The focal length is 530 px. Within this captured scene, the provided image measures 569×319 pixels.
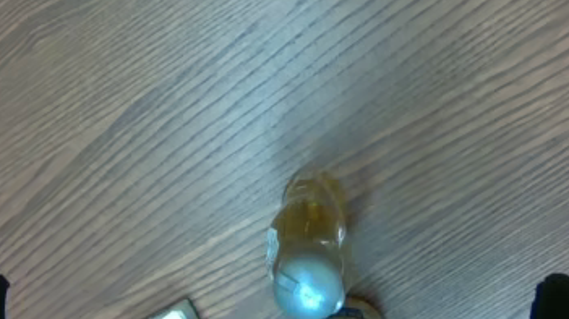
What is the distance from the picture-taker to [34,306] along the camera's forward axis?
0.425 metres

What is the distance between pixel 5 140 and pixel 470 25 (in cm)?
36.5

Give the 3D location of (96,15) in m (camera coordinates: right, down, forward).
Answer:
(-0.144, -0.111, 0.393)

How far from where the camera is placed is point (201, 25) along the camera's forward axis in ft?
1.271

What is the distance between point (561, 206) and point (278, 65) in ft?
0.753

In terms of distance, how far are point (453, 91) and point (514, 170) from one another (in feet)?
0.238

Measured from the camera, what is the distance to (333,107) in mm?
388

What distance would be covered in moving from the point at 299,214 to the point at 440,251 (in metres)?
0.152

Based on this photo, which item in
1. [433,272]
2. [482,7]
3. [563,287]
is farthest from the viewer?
[433,272]

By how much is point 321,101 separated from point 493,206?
0.147 metres

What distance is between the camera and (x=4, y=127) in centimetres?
40.9

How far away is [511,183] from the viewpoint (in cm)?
38.4

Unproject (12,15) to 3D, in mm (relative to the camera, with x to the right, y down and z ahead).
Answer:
(-212, -112, 398)

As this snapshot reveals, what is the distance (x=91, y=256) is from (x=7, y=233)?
0.232 feet

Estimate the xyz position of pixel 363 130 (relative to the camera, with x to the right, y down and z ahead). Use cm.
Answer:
(5.9, -2.2, 38.8)

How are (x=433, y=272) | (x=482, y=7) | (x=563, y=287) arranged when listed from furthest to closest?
1. (x=433, y=272)
2. (x=482, y=7)
3. (x=563, y=287)

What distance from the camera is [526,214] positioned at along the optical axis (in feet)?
1.267

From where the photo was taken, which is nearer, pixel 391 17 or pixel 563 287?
pixel 563 287

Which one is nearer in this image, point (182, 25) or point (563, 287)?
point (563, 287)

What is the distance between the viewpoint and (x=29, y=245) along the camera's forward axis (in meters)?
0.419

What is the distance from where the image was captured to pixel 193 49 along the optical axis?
1.280 feet

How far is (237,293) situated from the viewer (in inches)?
16.16
